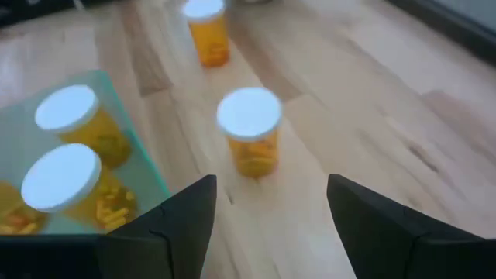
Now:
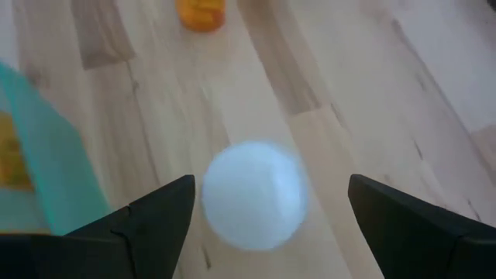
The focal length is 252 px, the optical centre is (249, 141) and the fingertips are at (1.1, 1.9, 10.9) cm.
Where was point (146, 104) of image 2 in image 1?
[182, 111]
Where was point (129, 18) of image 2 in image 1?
[168, 67]
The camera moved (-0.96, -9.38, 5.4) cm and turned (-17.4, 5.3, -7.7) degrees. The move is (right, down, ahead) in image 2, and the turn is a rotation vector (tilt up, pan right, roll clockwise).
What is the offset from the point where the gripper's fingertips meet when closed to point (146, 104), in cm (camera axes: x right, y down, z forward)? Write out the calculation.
Same point in image 1: (182, 111)
Lens distortion: small
Corrected for the turn = (182, 111) rotated by (17.4, -5.3, 7.7) degrees = (159, 14)
Parallax in y = 14 - 104 = -90 px
Pixels from centre = 14 - 141 = -127 px
Depth = (focal length * move down - pixels from centre * move ahead) / parallax = (252 * (-9.38) - (-127) * 5.4) / (-90) = (-2363.76 - (-685.8)) / (-90) = -1677.96 / (-90) = 18.6 cm
Right of the camera = (x - centre x) * depth / focal length = (146 - 249) * 18.6 / 252 = -7.6 cm
Down from the camera = (y - centre y) * depth / focal length = (104 - 141) * 18.6 / 252 = -2.7 cm
From the fingertips = (right, down, depth) - fingertips = (-7.6, -2.7, 18.6) - (1.1, 1.9, 10.9) = (-8.7, -4.6, 7.7) cm
Would closing now pinch that exact spot? no
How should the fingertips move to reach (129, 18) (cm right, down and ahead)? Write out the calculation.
Same point in image 1: (168, 67)
Lens distortion: small
Corrected for the turn = (168, 67) rotated by (17.4, -5.3, 7.7) degrees = (144, -47)
Parallax in y = -47 - 18 = -65 px
Pixels from centre = -47 - 141 = -188 px
Depth = (focal length * move down - pixels from centre * move ahead) / parallax = (252 * (-9.38) - (-188) * 5.4) / (-65) = (-2363.76 - (-1015.2)) / (-65) = -1348.56 / (-65) = 20.7 cm
Right of the camera = (x - centre x) * depth / focal length = (129 - 249) * 20.7 / 252 = -9.9 cm
Down from the camera = (y - centre y) * depth / focal length = (18 - 141) * 20.7 / 252 = -10.1 cm
From the fingertips = (right, down, depth) - fingertips = (-9.9, -10.1, 20.7) - (1.1, 1.9, 10.9) = (-11.0, -12.0, 9.8) cm
Would closing now pinch that exact spot? no
